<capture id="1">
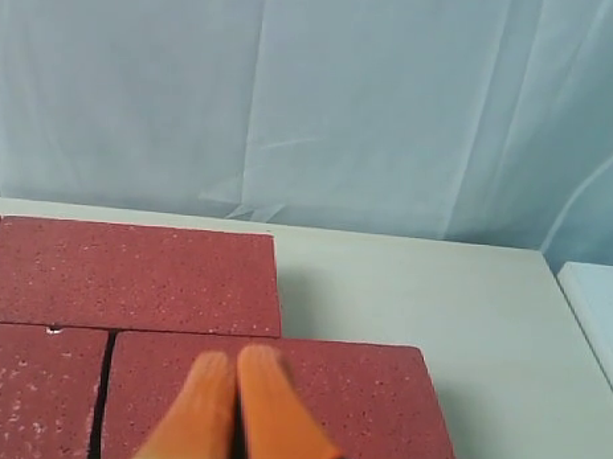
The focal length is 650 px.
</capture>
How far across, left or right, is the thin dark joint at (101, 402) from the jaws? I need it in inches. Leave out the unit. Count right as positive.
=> -3.6
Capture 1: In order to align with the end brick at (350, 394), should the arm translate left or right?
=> right
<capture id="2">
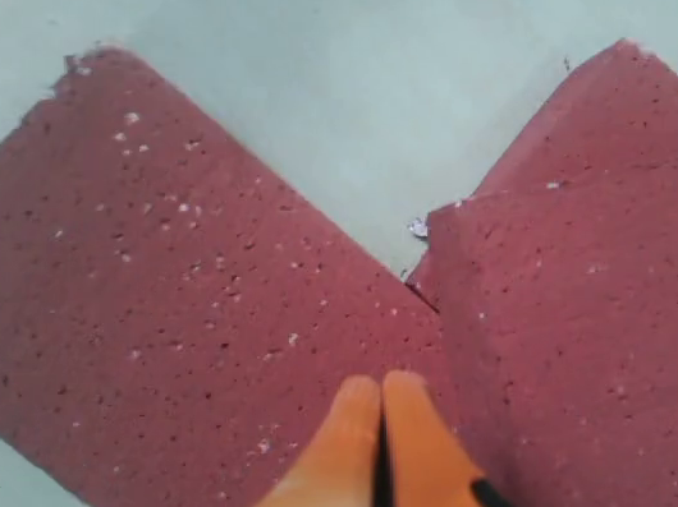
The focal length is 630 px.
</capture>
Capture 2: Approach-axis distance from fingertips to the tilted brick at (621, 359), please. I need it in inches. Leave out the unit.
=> 1.9
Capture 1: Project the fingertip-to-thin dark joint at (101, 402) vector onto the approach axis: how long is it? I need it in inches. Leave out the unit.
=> 10.8
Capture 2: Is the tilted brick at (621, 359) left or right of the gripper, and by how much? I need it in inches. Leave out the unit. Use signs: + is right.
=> 2.6
